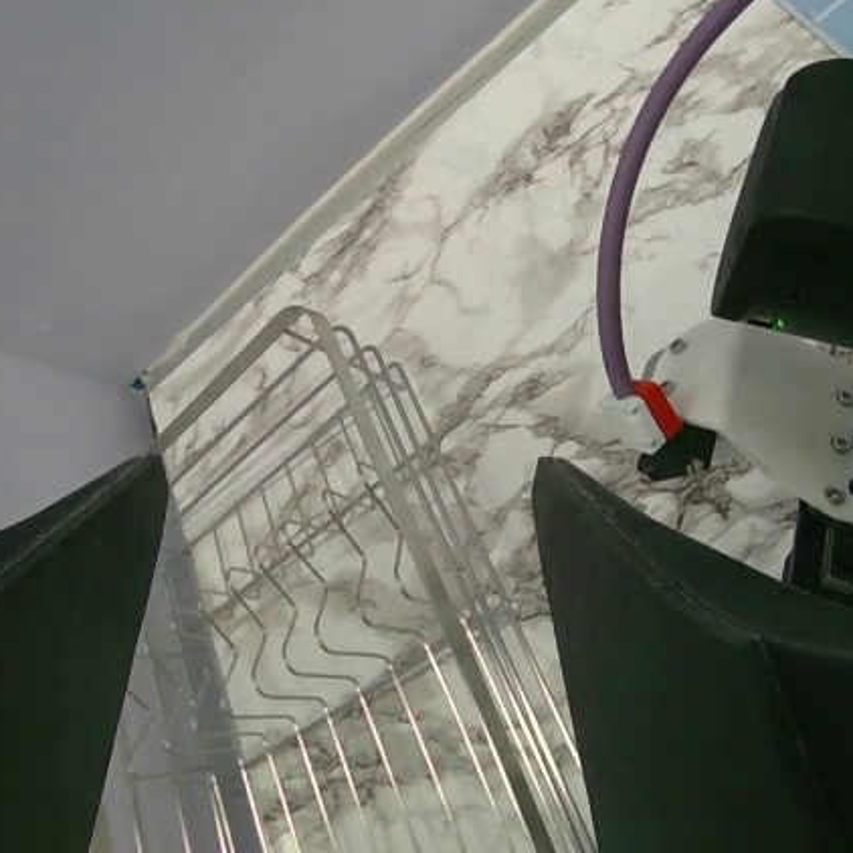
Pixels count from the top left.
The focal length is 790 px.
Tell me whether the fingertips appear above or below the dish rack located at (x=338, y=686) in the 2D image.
Above.
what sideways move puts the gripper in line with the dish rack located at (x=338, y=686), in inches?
0.8 inches to the left.
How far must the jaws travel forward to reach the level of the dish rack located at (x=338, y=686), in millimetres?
92 millimetres.
